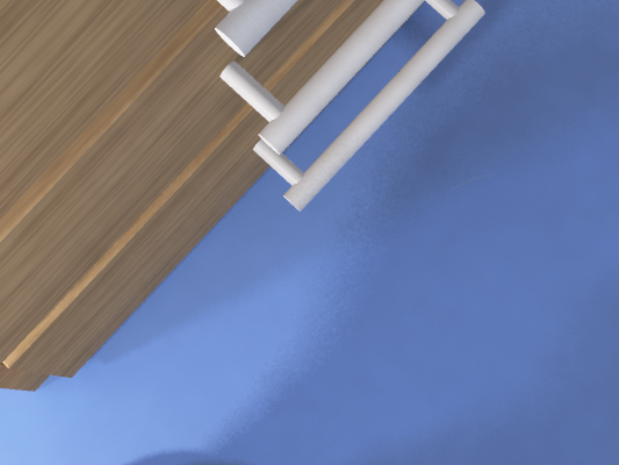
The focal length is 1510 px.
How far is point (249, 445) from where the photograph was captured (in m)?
0.757

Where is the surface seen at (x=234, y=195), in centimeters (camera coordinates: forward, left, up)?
(74.0, 3.7, 1.8)

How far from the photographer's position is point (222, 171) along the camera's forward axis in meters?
0.675

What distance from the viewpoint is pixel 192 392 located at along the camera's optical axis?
2.500ft

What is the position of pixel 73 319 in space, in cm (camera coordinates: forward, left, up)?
(65.3, 10.2, -3.7)

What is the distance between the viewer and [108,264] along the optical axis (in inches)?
24.77

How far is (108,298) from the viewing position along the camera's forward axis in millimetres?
680

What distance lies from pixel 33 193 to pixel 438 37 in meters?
0.269

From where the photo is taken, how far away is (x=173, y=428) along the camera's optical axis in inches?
29.93

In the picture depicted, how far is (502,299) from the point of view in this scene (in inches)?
29.96

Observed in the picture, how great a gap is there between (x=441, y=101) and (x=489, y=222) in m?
0.067

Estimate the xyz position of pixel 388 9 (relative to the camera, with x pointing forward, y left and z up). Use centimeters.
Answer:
(54.4, -2.8, 8.0)

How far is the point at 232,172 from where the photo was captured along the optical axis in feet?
2.284

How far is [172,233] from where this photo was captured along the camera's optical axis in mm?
687
